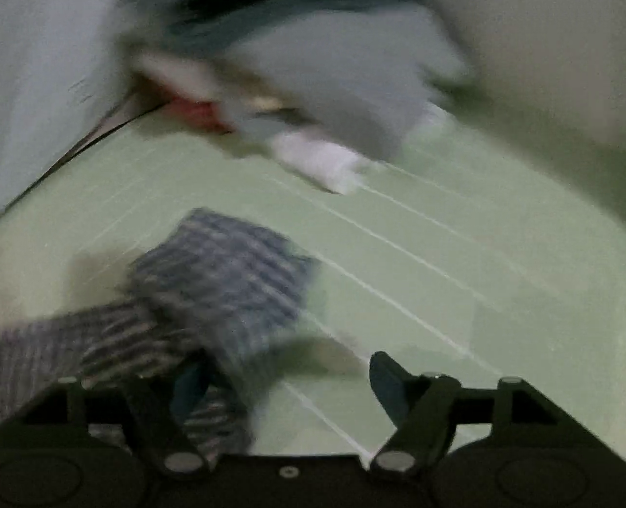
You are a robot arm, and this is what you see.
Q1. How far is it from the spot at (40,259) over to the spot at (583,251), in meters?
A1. 0.403 meters

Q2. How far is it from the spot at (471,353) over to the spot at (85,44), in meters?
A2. 0.453 meters

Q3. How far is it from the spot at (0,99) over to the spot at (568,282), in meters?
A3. 0.520 meters

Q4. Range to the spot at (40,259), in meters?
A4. 0.238 meters

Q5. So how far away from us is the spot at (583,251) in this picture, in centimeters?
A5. 19.1 centimeters

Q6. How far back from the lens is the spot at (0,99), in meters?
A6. 0.254 meters

